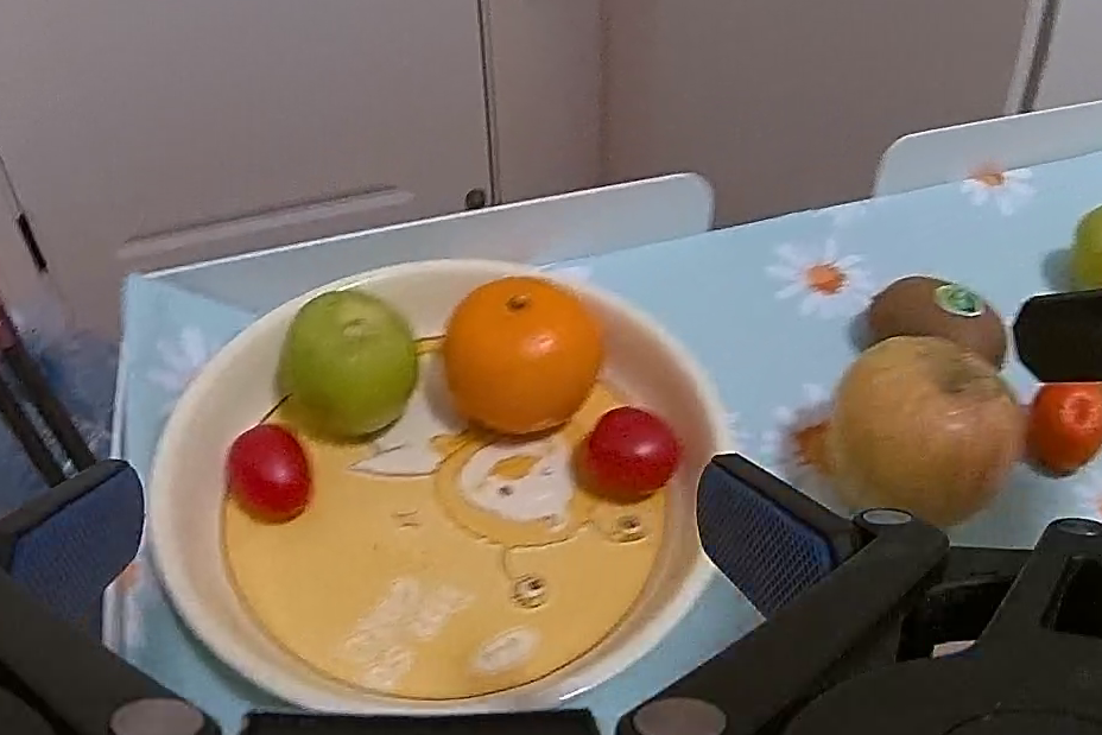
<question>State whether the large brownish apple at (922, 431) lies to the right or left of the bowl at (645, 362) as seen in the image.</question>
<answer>right</answer>
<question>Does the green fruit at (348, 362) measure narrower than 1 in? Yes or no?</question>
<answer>no</answer>
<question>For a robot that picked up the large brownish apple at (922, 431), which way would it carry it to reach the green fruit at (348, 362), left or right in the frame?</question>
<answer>left</answer>
